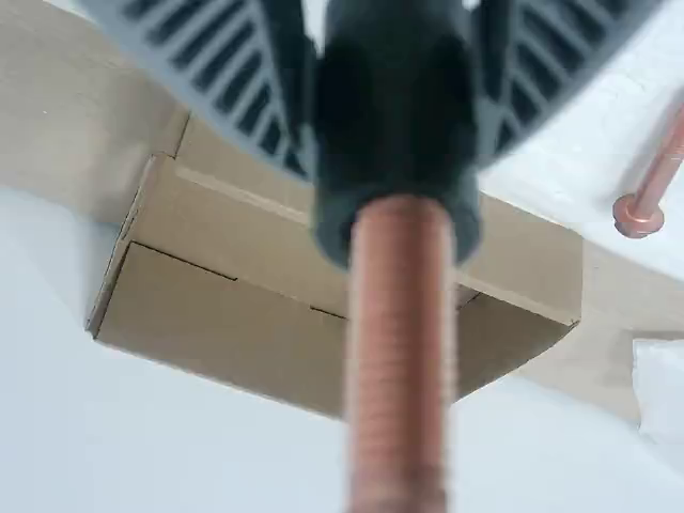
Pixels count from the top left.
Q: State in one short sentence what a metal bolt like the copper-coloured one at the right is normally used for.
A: It is used to fasten parts together.
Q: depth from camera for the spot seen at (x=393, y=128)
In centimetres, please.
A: Around 9.7 centimetres.
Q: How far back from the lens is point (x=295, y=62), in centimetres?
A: Around 9.7 centimetres.
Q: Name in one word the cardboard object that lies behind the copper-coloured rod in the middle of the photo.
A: Box
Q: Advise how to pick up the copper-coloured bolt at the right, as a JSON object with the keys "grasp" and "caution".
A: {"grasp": "close the fingers across the shaft", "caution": "grip firmly so it does not roll or slip"}
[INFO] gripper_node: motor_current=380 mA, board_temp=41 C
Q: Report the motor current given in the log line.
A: 380 mA
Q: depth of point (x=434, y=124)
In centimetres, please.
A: Around 9.8 centimetres.
